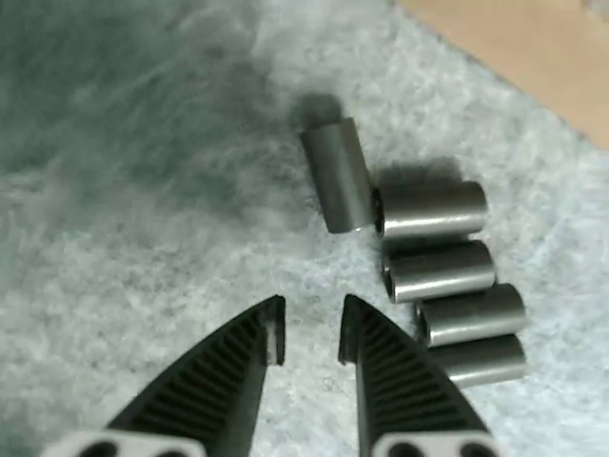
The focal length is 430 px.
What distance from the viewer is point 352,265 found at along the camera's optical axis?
15.4 centimetres

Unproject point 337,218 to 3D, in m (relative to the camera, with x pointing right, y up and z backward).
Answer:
(0.007, 0.003, -0.136)

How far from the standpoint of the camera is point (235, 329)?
107 mm

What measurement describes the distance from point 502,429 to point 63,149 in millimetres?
190

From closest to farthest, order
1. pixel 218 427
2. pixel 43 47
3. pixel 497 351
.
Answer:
pixel 218 427, pixel 43 47, pixel 497 351

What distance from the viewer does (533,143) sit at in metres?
0.154

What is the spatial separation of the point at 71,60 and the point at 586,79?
0.170m

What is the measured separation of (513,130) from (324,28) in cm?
7.5

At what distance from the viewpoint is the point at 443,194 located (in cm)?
14.0

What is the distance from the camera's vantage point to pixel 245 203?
14.5 centimetres

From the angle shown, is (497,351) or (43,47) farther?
(497,351)

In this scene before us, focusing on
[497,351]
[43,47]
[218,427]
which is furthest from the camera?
[497,351]

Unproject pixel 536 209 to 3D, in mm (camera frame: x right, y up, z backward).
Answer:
(81, 7, -158)

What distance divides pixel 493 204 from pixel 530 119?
0.032 metres

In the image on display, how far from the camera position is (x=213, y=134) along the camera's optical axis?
5.51 inches

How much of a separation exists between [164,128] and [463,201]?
100 millimetres

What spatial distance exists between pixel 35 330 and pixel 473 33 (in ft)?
0.578

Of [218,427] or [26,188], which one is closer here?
[218,427]

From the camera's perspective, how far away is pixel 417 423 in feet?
0.273

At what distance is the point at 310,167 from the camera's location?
0.139 metres

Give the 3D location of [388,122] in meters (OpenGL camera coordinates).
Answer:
(0.025, 0.036, -0.146)

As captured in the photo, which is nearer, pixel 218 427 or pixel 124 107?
pixel 218 427

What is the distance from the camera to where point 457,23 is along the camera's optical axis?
0.141m
